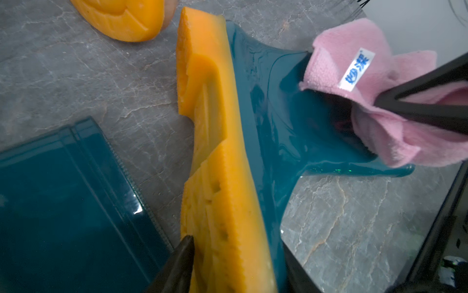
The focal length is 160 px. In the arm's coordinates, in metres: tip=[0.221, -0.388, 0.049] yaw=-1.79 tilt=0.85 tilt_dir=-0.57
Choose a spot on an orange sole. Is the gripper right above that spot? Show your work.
Orange sole: at (218, 152)
Spot straight below the gripper: (232, 240)
Gap right in the image ~ -0.020 m
Gap up in the image ~ 0.040 m
Image right, in the arm's axes = (cos(yaw), sin(yaw)) = (cos(-1.79), sin(-1.79)) = (-0.217, -0.976)
Image up, in the arm's axes = (-sin(yaw), cos(yaw)) = (0.976, -0.217)
Move = gap right * image right + gap up * image up = -0.020 * (-0.217, -0.976) + 0.040 * (0.976, -0.217) = (0.043, 0.011) m
New position = tip + move = (0.221, -0.388) + (0.043, 0.011) = (0.264, -0.377) m
Length of the move = sqrt(0.043**2 + 0.011**2) = 0.044 m
Lined up (within 0.02 m)? 0.044 >= 0.02, so no
